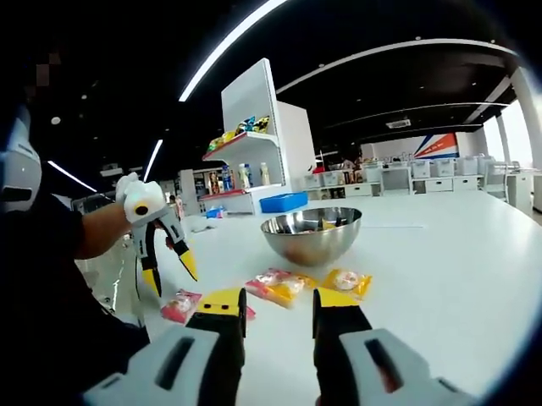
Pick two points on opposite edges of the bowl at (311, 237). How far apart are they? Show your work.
Real size ~ 15.6 cm
Edge pixels: (267, 242), (357, 233)
Size in pixels = sqrt((357 - 267)**2 + (242 - 233)**2) = 90 px
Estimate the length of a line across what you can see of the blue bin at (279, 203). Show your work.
Real size ~ 31.3 cm
Edge pixels: (261, 207), (307, 198)
Size in pixels = sqrt((307 - 261)**2 + (207 - 198)**2) = 47 px
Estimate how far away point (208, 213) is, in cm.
122.8
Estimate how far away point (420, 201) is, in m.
0.64
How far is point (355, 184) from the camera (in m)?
2.33
